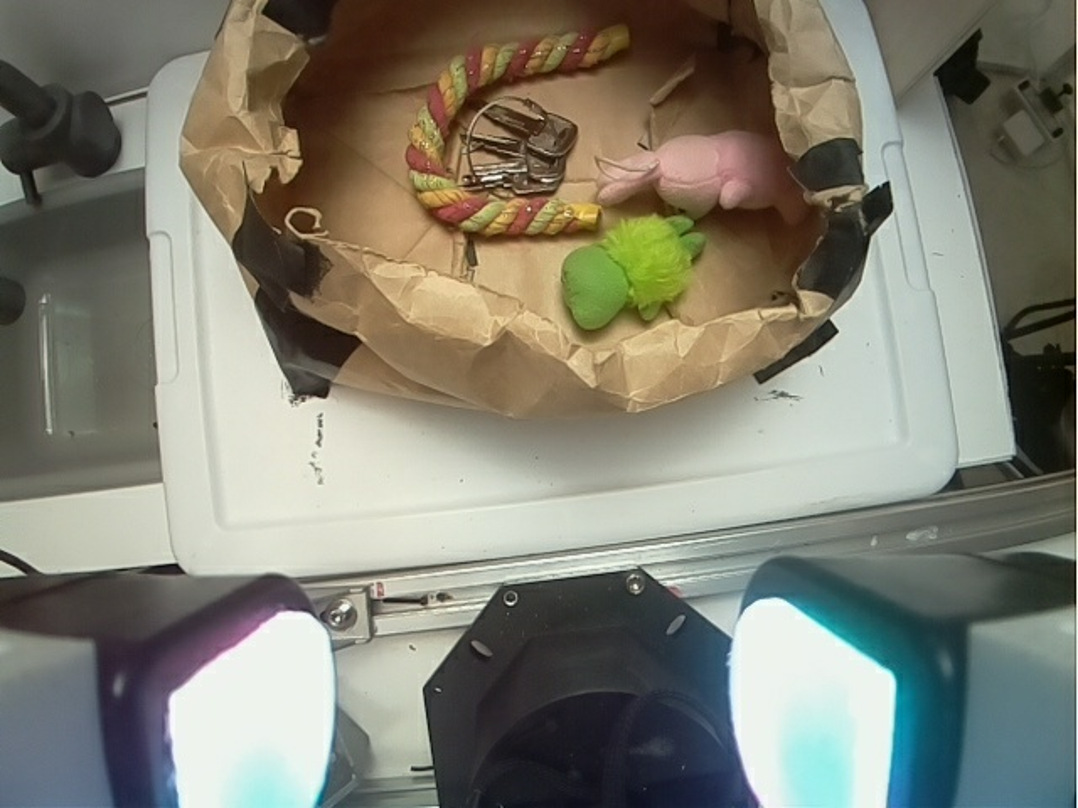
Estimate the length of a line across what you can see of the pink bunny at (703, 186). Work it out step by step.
Real size ≈ 3.7 cm
Endpoints: (701, 216), (709, 134)
Size in pixels = √((709 - 701)² + (216 - 134)²) = 82 px
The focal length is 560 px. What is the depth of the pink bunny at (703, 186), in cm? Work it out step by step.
Depth = focal length × real size / size in pixels = 560 × 3.7 / 82 = 25.3 cm
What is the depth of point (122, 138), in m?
0.334
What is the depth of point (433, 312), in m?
0.193
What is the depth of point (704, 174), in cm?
25.3
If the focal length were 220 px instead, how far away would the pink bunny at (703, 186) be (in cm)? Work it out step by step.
Depth = focal length × real size / size in pixels = 220 × 3.7 / 82 = 9.9 cm
